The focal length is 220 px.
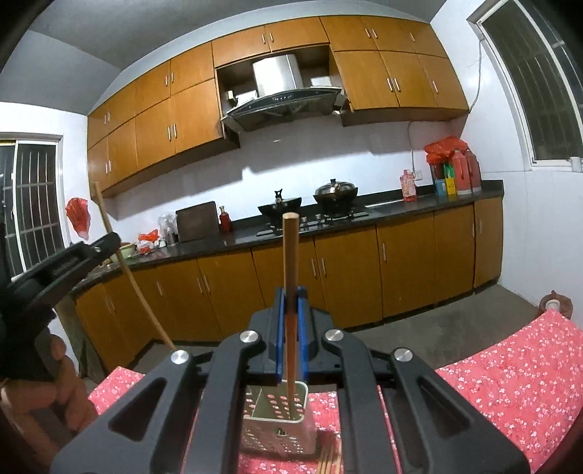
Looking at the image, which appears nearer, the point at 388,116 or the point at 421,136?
the point at 388,116

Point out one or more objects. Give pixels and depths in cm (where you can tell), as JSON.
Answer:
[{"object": "red floral worktop", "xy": [517, 379]}, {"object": "holder", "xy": [279, 425], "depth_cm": 17.6}]

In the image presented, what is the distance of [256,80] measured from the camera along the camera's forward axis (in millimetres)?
1387

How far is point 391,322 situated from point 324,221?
867mm

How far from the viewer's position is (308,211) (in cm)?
181.4

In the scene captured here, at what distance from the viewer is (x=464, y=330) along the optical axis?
3.370ft

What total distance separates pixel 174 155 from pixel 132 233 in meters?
1.163

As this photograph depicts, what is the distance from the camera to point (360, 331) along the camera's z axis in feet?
4.593

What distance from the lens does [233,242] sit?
139.7 centimetres

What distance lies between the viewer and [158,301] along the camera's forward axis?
1471 millimetres

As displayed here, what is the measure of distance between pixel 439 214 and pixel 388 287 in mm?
588

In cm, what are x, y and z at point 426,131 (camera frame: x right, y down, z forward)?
(125.2, -98.4, 162.6)

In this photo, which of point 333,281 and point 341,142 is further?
point 341,142

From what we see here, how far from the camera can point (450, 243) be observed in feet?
4.081

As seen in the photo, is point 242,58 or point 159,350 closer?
point 242,58

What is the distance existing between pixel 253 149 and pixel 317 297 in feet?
4.244

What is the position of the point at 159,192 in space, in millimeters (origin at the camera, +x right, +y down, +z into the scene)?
(-1302, -446, 1910)

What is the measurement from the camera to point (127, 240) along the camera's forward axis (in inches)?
79.68
